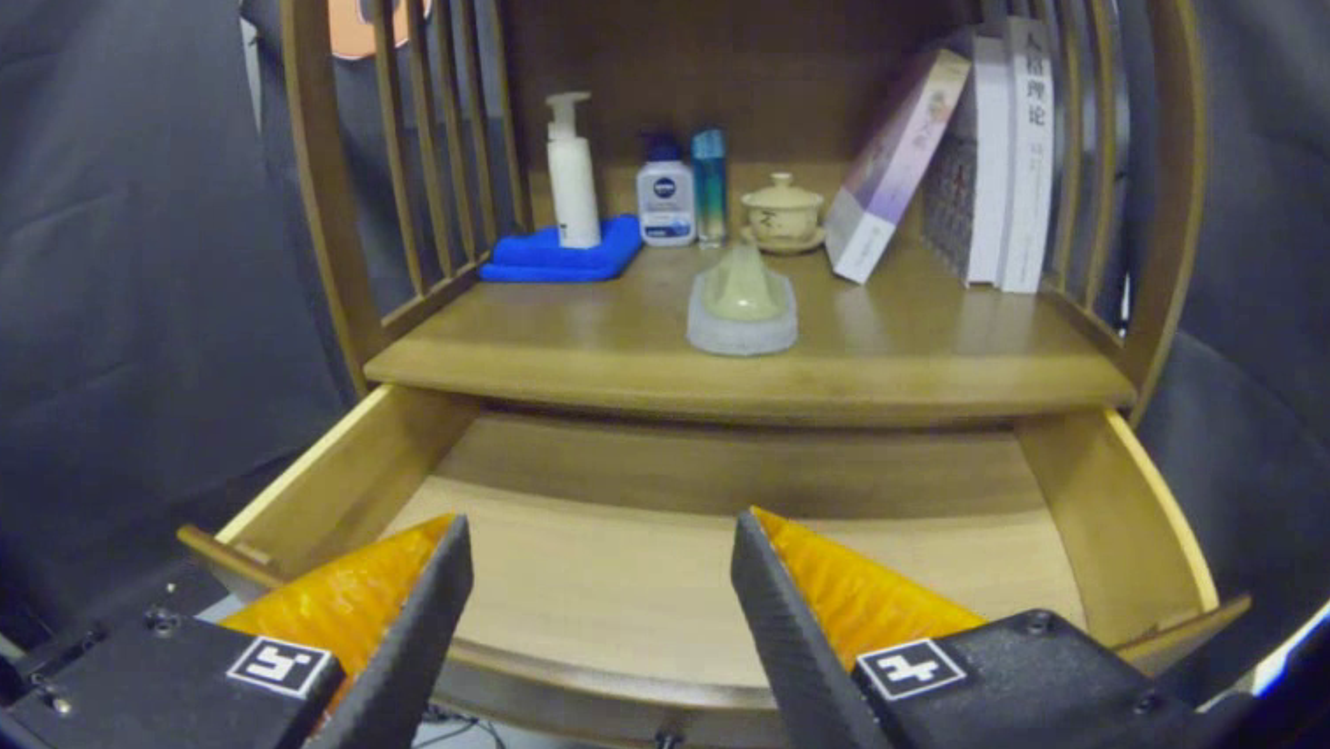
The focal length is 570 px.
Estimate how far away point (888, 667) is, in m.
0.061
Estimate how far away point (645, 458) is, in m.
0.429
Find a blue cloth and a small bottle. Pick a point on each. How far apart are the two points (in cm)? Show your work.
Blue cloth: pixel (533, 259), depth ≈ 52.6 cm
Small bottle: pixel (666, 180), depth ≈ 56.4 cm
Offset in the image plane ≈ 16.2 cm
Depth offset = 56.4 - 52.6 = 3.8 cm
Total distance = √(offset in the image plane² + depth offset²) = √(16.2² + 3.8²) = 16.6 cm
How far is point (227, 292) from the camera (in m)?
0.920
